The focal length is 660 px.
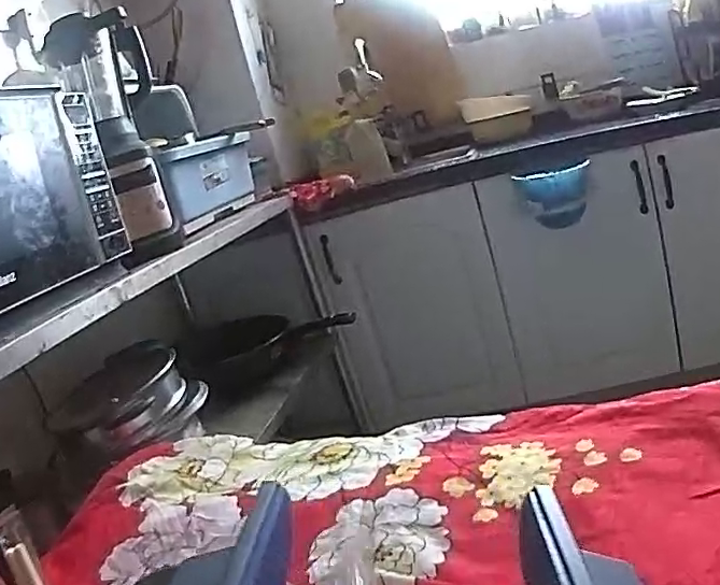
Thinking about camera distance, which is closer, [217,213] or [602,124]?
[217,213]

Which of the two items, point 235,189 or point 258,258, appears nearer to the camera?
point 235,189

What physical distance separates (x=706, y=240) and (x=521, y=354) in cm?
53.6

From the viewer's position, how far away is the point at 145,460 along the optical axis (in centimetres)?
67.2

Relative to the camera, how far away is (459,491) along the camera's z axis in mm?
468

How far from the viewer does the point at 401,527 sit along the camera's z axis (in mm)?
450

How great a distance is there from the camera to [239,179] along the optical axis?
1468mm

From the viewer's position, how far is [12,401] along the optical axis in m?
1.047

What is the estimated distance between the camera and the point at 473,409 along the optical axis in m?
1.662

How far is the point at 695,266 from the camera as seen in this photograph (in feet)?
4.689

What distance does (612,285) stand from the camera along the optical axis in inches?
58.43

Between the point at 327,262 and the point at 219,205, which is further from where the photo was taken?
the point at 327,262

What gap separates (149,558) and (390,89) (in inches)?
67.52

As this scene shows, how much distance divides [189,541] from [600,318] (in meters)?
1.242

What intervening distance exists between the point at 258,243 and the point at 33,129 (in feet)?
2.805

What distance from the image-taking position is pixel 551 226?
4.819 ft

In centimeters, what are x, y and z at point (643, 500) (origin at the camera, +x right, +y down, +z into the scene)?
(18.9, 13.8, 39.9)

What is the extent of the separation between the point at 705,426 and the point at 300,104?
1797 mm

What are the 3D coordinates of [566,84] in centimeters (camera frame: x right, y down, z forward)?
(61.6, -64.1, 187.2)

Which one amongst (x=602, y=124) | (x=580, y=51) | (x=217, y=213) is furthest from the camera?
(x=580, y=51)

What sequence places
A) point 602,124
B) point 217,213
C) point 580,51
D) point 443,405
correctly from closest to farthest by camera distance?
1. point 217,213
2. point 602,124
3. point 443,405
4. point 580,51

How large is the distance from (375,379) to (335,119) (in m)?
0.823

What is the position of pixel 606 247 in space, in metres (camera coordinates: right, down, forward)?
(0.569, -0.110, 1.460)
